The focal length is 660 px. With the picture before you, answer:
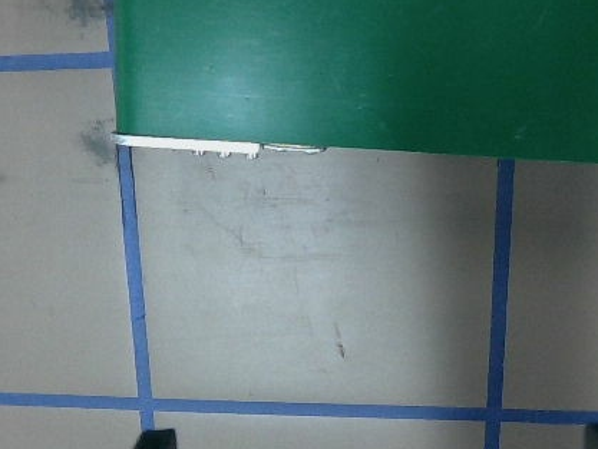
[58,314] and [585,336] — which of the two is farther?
[58,314]

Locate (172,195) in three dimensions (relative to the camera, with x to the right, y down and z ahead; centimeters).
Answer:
(-8.2, -1.9, 43.5)

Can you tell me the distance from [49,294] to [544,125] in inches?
13.33

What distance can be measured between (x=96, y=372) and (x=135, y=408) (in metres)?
0.037

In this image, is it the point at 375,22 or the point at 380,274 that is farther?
the point at 380,274

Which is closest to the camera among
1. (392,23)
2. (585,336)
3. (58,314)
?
(392,23)

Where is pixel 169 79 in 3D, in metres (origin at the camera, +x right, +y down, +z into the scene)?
(-0.067, -0.075, 0.344)

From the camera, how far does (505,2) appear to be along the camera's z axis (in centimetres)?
31.8

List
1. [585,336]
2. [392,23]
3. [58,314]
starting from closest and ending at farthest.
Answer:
[392,23] < [585,336] < [58,314]

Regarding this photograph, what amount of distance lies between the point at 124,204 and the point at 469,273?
23.0cm

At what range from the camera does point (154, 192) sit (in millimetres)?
436

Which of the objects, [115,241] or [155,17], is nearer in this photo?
[155,17]

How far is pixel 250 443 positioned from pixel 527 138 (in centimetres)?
28.8

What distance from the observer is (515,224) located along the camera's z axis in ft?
1.358

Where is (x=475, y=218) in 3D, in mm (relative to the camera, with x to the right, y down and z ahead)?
(112, -4, 416)

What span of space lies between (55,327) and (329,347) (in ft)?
0.625

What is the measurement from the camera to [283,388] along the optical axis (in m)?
0.462

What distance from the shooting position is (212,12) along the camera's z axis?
1.095 ft

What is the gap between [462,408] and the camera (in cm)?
45.1

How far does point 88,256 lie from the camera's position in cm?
45.3

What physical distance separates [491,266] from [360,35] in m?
0.180

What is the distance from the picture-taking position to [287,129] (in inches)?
13.51

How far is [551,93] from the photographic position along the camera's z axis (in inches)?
12.81
